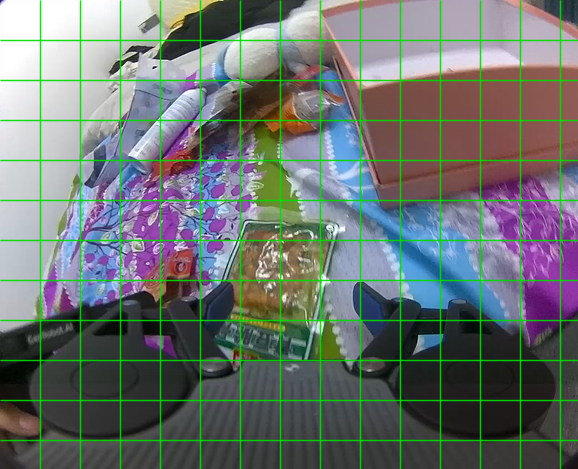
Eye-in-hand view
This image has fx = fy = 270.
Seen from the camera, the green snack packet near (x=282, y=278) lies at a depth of 21.8 cm.
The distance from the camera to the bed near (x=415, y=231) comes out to 18.7 cm.
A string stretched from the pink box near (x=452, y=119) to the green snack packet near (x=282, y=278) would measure 17.8 cm.
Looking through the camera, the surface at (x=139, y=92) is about 40.6 cm away.
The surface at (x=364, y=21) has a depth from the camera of 32.1 cm.
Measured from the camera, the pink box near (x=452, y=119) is 14.7 cm away.
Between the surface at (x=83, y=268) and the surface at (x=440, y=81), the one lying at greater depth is the surface at (x=83, y=268).
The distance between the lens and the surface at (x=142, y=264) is 30.5 cm.
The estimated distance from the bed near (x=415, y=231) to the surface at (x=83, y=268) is 43.9 cm.
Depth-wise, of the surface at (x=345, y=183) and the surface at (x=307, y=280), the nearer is the surface at (x=307, y=280).
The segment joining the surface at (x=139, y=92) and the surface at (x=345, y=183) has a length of 42.9 cm.
